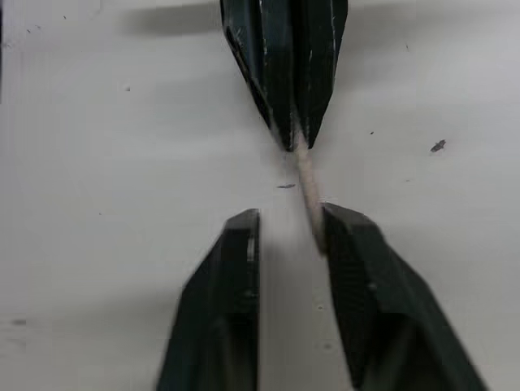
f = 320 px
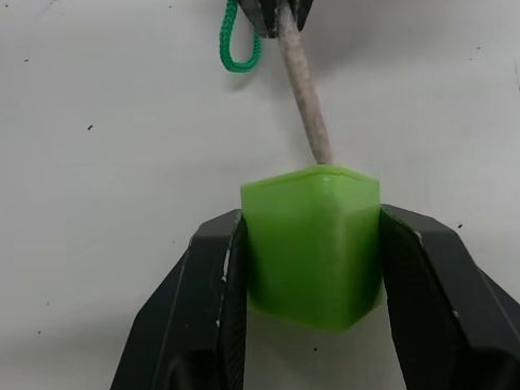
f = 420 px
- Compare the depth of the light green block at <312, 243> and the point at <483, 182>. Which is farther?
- the point at <483, 182>
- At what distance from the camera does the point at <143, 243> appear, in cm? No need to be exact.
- about 10 cm
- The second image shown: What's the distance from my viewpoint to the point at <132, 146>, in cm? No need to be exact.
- about 11 cm
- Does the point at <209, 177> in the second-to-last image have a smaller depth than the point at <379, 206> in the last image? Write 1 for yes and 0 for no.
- 0
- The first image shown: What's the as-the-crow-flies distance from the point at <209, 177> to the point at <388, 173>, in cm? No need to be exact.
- about 7 cm
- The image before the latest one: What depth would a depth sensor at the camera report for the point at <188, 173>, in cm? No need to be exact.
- about 12 cm
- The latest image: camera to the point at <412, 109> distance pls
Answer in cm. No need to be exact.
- about 11 cm
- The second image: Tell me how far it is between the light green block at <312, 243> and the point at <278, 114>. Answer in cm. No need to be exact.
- about 4 cm
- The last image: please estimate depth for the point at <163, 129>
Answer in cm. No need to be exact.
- about 11 cm
